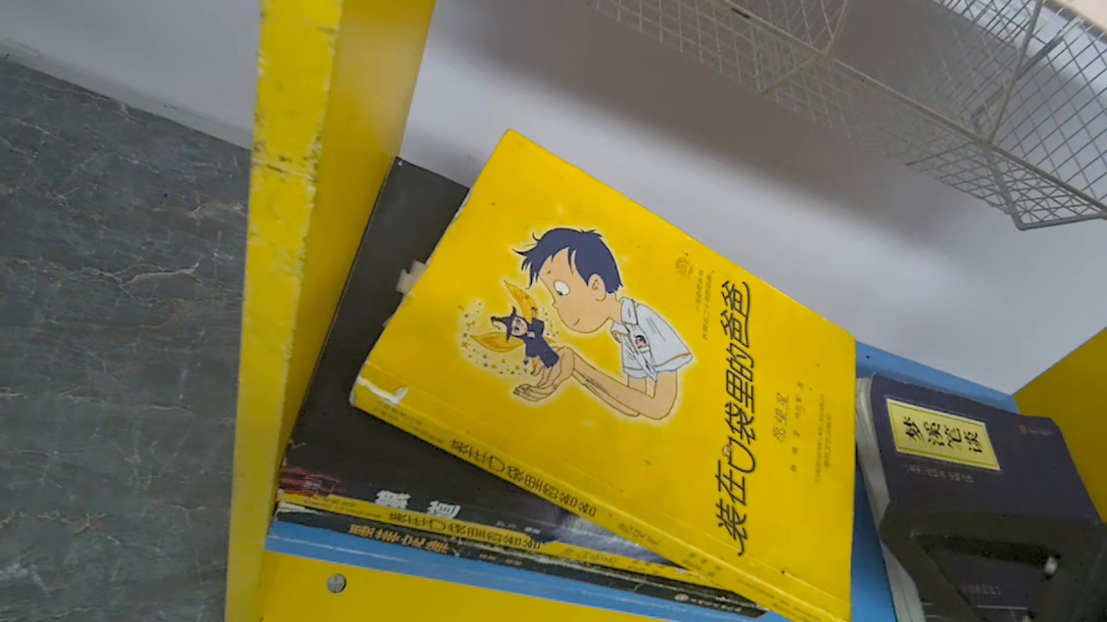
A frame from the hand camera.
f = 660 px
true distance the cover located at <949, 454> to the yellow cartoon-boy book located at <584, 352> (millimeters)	261
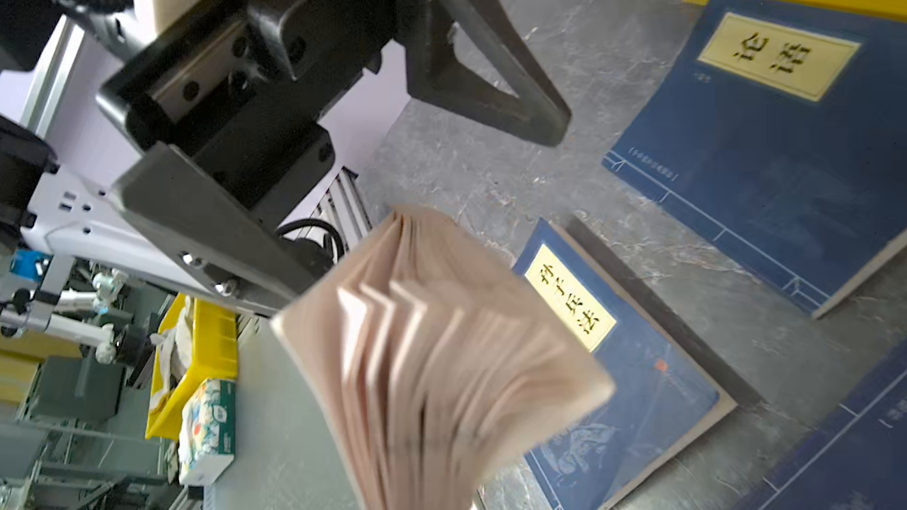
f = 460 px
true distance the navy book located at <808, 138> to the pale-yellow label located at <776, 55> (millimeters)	60
